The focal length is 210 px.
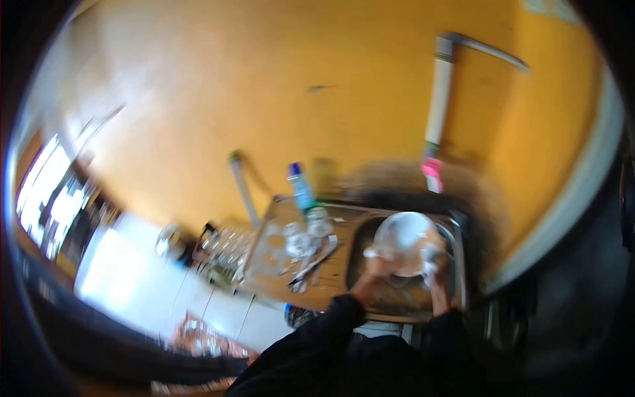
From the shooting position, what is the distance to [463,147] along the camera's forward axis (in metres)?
0.44

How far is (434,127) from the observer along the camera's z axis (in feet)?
1.41

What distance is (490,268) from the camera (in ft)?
1.30

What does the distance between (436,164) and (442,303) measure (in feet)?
1.05

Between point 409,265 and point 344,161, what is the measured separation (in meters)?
0.35

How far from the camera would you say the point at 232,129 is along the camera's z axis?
62.3 cm

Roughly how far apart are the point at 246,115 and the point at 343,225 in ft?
1.60

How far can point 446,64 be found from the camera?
0.999 feet

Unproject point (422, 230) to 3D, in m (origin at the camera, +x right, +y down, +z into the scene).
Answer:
(0.235, 0.072, 0.450)

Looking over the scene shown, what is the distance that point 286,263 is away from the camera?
0.63m

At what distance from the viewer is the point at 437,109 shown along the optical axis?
391 millimetres

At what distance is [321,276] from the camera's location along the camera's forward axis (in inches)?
22.62

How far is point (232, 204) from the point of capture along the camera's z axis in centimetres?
112.5

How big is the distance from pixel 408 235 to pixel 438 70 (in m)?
0.40

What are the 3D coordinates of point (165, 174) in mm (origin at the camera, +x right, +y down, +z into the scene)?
(-1035, -169, 1026)

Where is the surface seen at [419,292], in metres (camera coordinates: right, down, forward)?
(0.322, 0.311, 0.585)

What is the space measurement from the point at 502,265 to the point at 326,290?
0.50 metres
